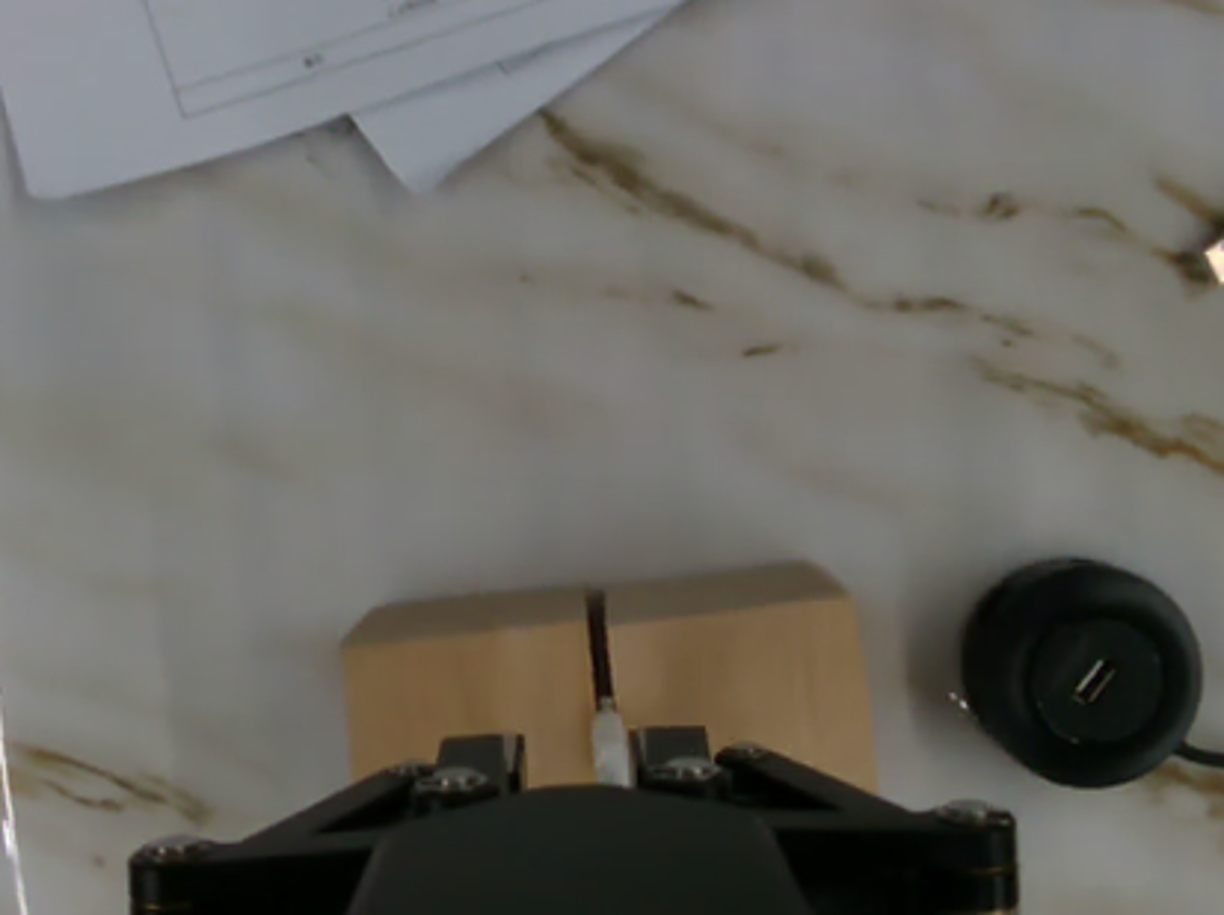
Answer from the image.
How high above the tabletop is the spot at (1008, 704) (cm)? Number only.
2.2
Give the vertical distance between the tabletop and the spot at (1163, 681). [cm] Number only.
2.1
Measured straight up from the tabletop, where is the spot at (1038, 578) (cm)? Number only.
1.6
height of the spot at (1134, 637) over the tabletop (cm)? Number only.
2.1
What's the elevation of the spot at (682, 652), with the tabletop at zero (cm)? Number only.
5.7
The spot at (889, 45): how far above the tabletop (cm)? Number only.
0.0
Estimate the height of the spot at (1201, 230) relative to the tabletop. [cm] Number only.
0.0
